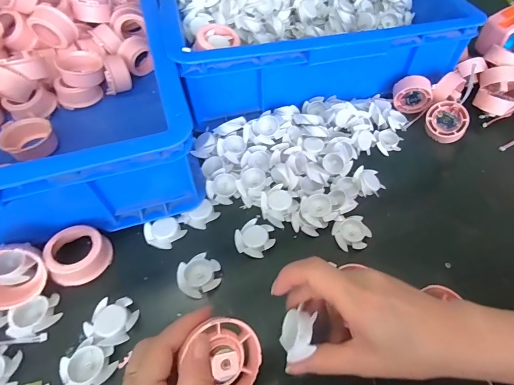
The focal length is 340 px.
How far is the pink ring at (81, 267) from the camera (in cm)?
33.5
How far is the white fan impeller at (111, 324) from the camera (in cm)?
30.7
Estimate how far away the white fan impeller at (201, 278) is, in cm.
33.7
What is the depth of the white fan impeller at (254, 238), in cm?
36.5
